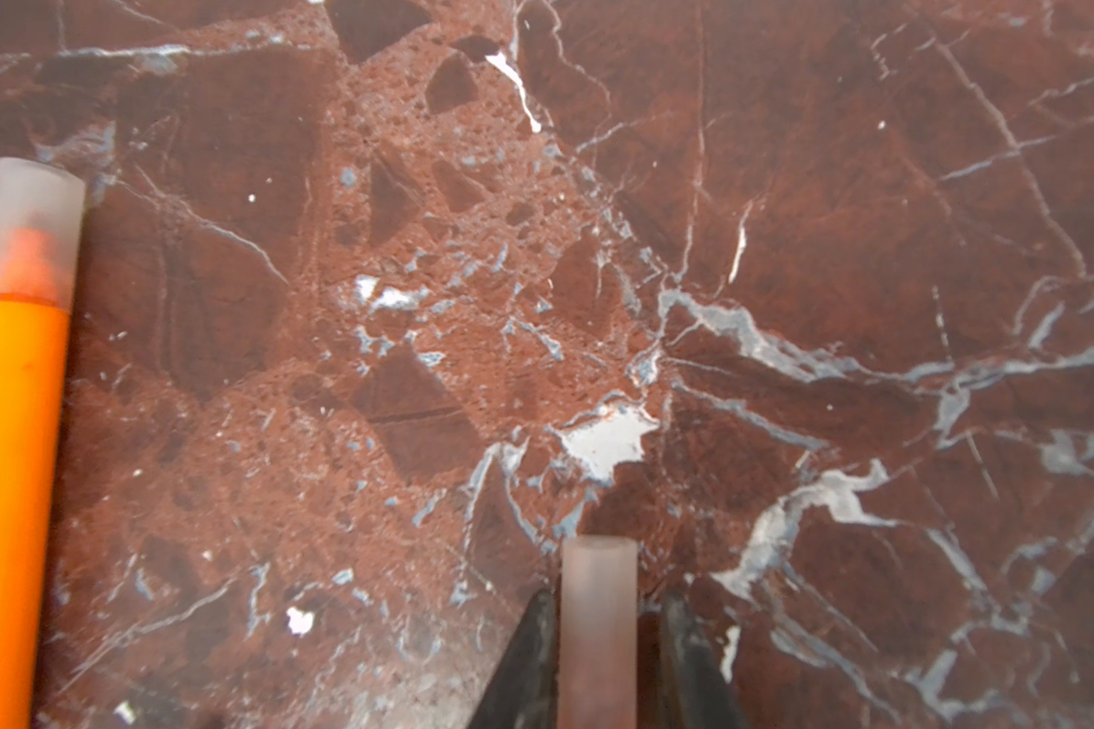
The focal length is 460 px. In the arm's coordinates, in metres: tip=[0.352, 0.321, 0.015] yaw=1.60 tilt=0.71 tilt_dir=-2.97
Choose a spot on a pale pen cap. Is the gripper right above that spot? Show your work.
Pale pen cap: at (598, 630)
Where the gripper would land: (595, 612)
Offset right in the picture ~ 0.001 m
Offset up in the picture ~ -0.002 m
Picture right, in the arm's axes = (cos(yaw), sin(yaw)) = (cos(1.60), sin(1.60)) = (-0.029, 1.000)
Picture up, in the arm's axes = (-sin(yaw), cos(yaw)) = (-1.000, -0.029)
Move = offset right * picture right + offset up * picture up = 0.001 * (-0.029, 1.000) + (-0.002) * (-1.000, -0.029) = (0.002, 0.001) m
New position = tip + move = (0.352, 0.321) + (0.002, 0.001) = (0.354, 0.322) m
Length of the move = sqrt(0.002**2 + 0.001**2) = 0.002 m
Lined up (within 0.02 m)? 0.002 < 0.02, so yes
